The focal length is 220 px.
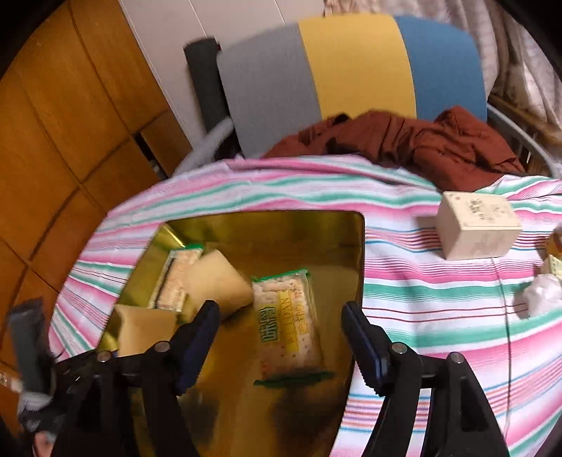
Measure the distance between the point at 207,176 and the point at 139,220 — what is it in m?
0.207

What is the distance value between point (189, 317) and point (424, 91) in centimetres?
95.9

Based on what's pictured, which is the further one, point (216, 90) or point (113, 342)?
point (216, 90)

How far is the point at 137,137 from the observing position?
32.41 inches

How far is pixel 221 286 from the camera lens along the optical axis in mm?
202

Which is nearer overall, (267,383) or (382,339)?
(382,339)

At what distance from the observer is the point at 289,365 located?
15.0cm

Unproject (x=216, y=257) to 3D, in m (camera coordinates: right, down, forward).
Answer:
(-0.068, 0.013, 0.226)

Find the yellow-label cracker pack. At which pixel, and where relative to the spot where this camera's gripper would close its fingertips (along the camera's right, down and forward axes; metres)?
[286,323], offset (0.005, 0.028, 0.042)

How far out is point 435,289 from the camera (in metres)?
0.162

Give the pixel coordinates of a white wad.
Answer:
[541, 295]

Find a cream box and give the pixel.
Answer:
(474, 225)

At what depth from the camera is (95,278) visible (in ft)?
1.212

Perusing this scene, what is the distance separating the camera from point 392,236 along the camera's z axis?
8.55 inches

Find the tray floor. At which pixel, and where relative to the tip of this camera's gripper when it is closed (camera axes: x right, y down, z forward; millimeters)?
[245,404], offset (-32, 106, 26)

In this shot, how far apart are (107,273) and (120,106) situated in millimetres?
901

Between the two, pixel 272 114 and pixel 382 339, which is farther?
pixel 272 114

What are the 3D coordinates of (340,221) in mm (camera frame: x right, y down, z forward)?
(57, -23, 195)

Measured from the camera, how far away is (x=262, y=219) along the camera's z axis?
232 millimetres

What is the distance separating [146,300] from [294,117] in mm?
791

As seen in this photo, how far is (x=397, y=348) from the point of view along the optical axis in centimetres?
7.1

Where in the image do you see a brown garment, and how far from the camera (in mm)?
(403,140), 242 mm
